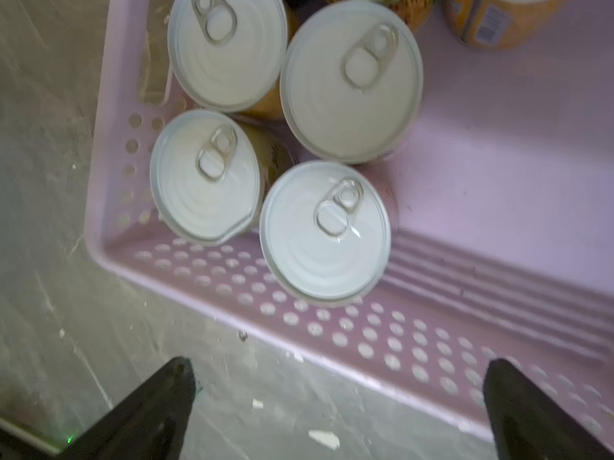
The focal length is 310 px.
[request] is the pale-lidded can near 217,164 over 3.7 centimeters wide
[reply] Yes.
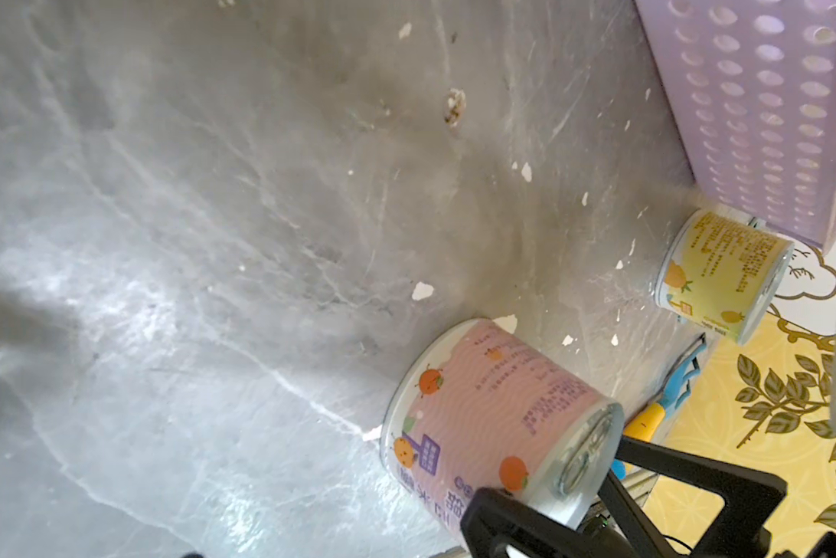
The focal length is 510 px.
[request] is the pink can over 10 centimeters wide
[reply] No.
